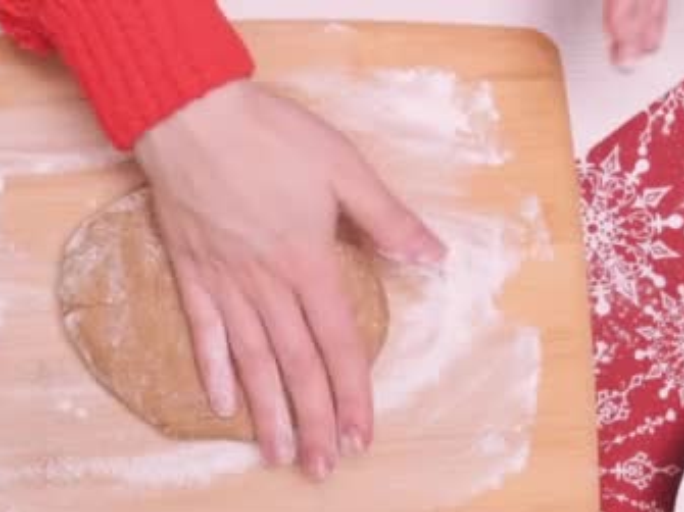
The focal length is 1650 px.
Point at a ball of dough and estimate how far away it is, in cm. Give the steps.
Location: (154, 321)
Edges: (60, 296), (374, 353)
Size in pixels = sqrt((374 - 60)^2 + (353 - 296)^2) = 319 px
Actual size ≈ 14.3 cm
Depth = focal length * actual size / size in pixels = 1650 * 14.3 / 319 = 74.0 cm
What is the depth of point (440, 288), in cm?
75.8
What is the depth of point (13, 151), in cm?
76.4
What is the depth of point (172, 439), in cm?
75.4
